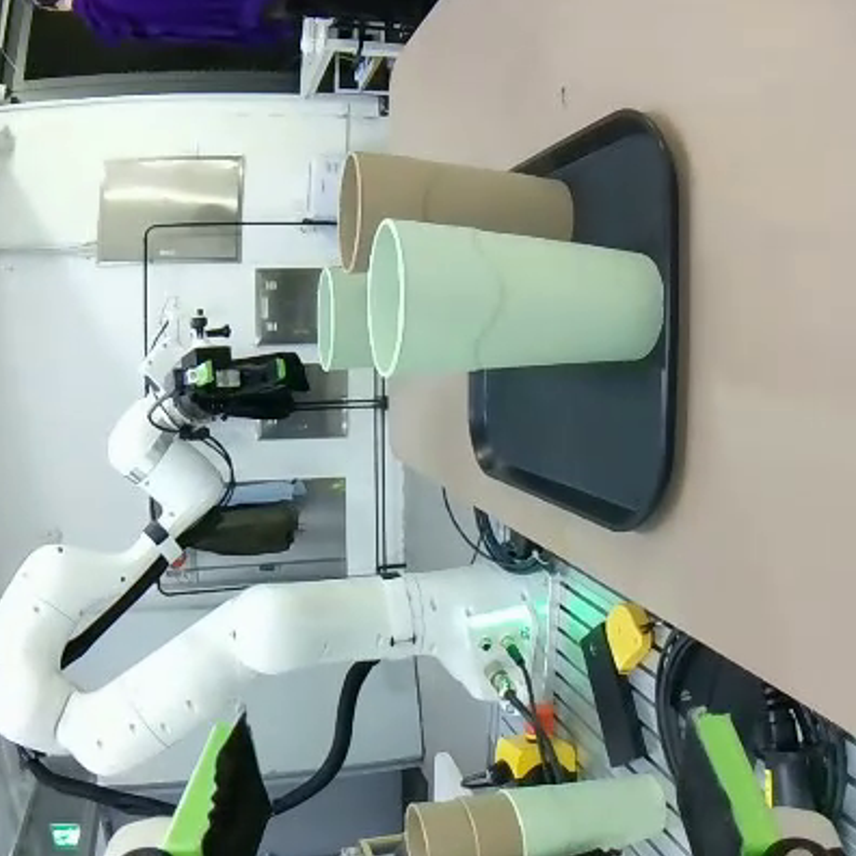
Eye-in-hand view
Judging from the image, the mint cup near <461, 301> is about 0.172 meters long.
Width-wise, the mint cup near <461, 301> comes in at 0.072 meters.
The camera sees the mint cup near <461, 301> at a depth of 0.389 meters.
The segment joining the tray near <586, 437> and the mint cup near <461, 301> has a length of 0.181 meters.
